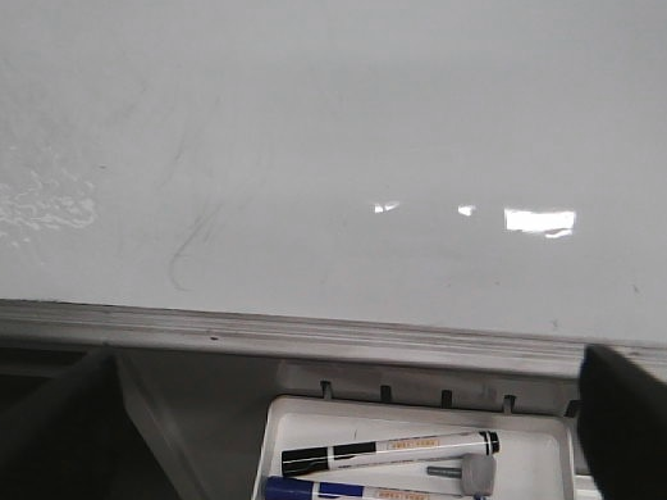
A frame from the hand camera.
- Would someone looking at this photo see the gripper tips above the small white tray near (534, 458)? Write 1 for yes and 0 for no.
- 1
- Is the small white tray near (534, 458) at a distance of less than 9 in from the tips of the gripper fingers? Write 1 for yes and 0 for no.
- 0
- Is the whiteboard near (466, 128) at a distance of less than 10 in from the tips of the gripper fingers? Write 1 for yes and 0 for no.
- 1
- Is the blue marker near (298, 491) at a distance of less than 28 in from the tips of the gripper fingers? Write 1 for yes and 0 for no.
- 1
